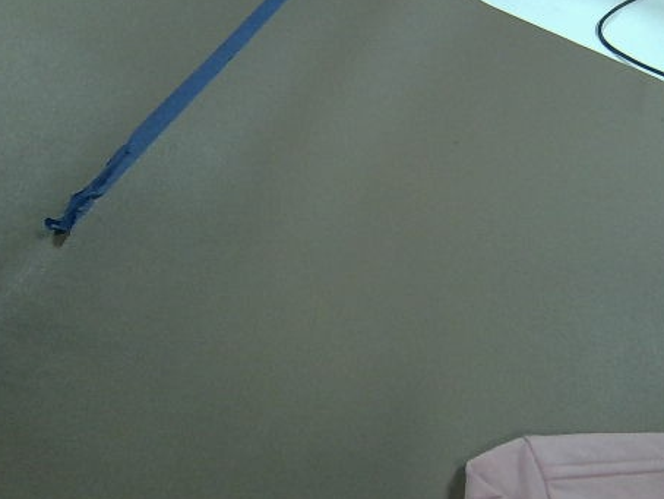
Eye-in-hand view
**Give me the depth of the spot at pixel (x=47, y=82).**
I'd say 317 mm.

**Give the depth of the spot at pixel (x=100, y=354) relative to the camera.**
Depth: 245 mm.

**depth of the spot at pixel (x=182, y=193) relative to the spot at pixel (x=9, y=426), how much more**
It's 64 mm deeper.

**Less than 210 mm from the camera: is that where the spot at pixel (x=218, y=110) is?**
Nope.

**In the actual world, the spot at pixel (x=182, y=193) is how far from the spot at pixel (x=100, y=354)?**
It's about 78 mm.

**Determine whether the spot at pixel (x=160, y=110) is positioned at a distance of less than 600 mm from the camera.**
Yep.

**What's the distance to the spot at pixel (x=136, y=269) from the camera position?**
I'd estimate 266 mm.

